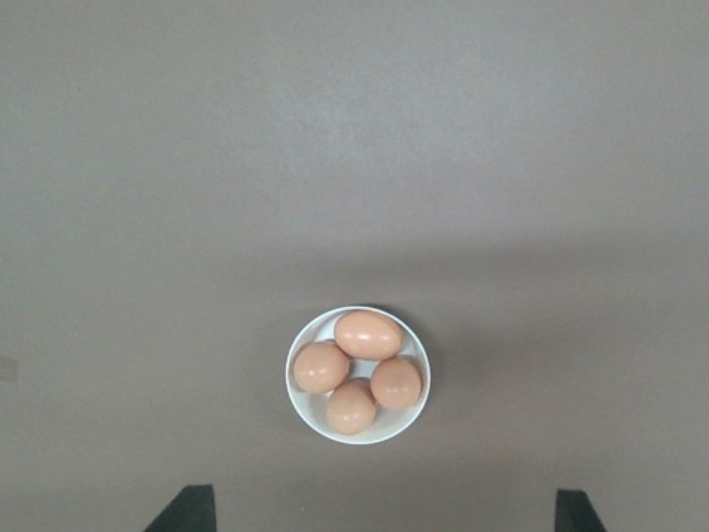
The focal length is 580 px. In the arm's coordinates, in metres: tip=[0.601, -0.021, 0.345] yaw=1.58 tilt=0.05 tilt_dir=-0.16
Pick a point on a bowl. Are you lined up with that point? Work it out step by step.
Bowl: pixel (390, 423)
Going straight down, the gripper lands at: (416, 296)
Offset right in the image ≈ -0.022 m
Offset up in the image ≈ -0.102 m
Image right, in the arm's axes = (cos(yaw), sin(yaw)) = (cos(1.58), sin(1.58)) = (-0.009, 1.000)
Image up, in the arm's axes = (-sin(yaw), cos(yaw)) = (-1.000, -0.009)
Move = offset right × image right + offset up × image up = -0.022 × (-0.009, 1.000) + (-0.102) × (-1.000, -0.009) = (0.102, -0.021) m
Target = tip + move = (0.601, -0.021) + (0.102, -0.021) = (0.703, -0.042) m
Length of the move = √(0.102² + (-0.021)²) = 0.104 m
Lined up (within 0.02 m)? 0.104 ≥ 0.02, so no
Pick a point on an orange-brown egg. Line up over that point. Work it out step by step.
Orange-brown egg: pixel (393, 383)
Going straight down, the gripper lands at: (416, 296)
Offset right in the image ≈ -0.019 m
Offset up in the image ≈ -0.064 m
Image right, in the arm's axes = (cos(yaw), sin(yaw)) = (cos(1.58), sin(1.58)) = (-0.009, 1.000)
Image up, in the arm's axes = (-sin(yaw), cos(yaw)) = (-1.000, -0.009)
Move = offset right × image right + offset up × image up = -0.019 × (-0.009, 1.000) + (-0.064) × (-1.000, -0.009) = (0.064, -0.018) m
Target = tip + move = (0.601, -0.021) + (0.064, -0.018) = (0.665, -0.039) m
Length of the move = √(0.064² + (-0.018)²) = 0.066 m
Lined up before the move (within 0.02 m)? 0.066 ≥ 0.02, so no
